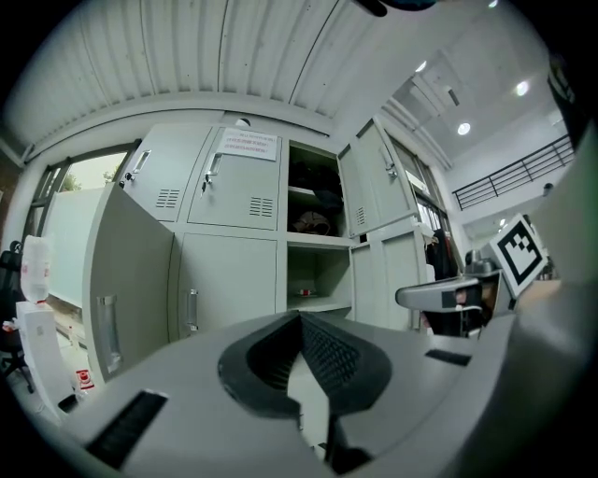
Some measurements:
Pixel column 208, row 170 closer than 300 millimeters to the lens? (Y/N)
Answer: N
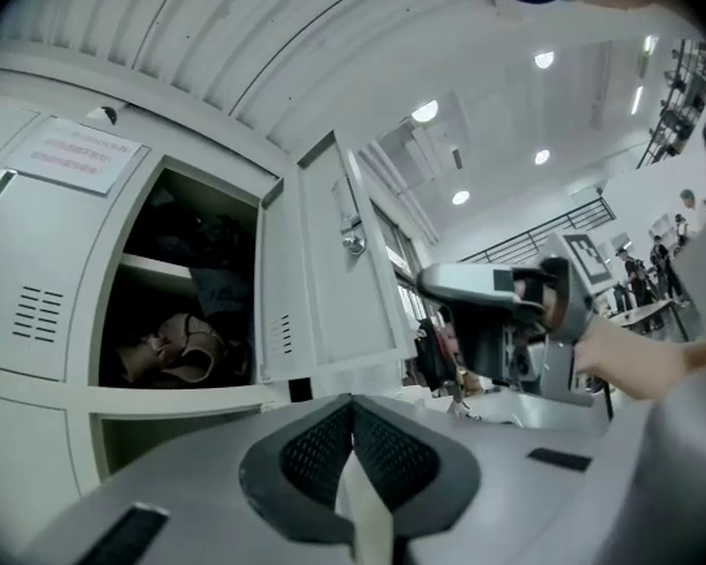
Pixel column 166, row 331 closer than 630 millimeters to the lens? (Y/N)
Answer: Y
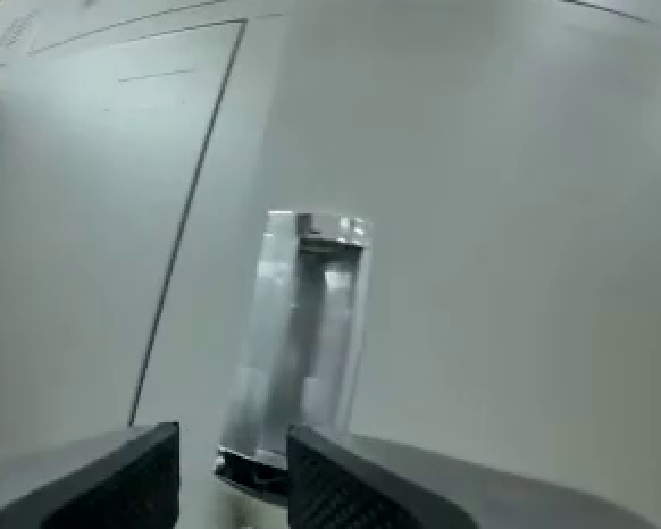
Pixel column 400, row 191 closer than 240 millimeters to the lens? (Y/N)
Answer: Y
